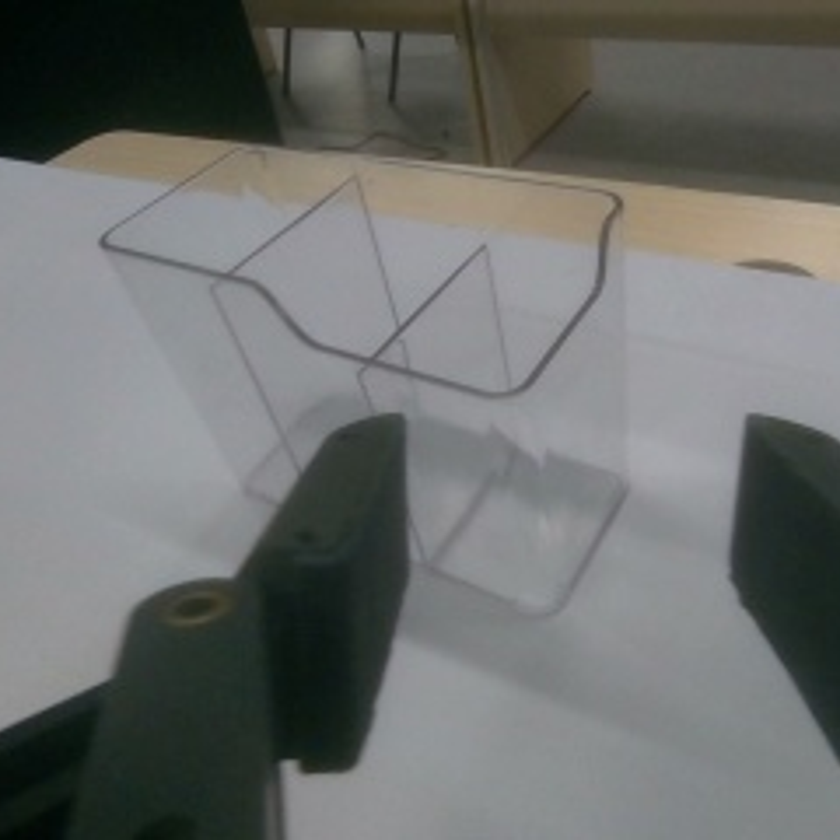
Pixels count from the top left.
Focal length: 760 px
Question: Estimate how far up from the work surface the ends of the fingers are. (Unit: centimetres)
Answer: 10.9 cm.

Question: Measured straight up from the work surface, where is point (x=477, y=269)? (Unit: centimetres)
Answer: 7.5 cm.

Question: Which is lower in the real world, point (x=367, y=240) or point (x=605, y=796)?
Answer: Point (x=605, y=796).

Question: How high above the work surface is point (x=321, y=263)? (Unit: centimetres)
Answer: 7.8 cm.

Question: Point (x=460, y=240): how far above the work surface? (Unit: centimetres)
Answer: 8.1 cm.

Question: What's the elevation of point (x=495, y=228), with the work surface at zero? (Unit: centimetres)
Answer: 8.5 cm.

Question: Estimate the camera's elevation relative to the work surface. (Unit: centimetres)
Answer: 19.2 cm.

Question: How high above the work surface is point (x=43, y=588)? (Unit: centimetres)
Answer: 0.0 cm.

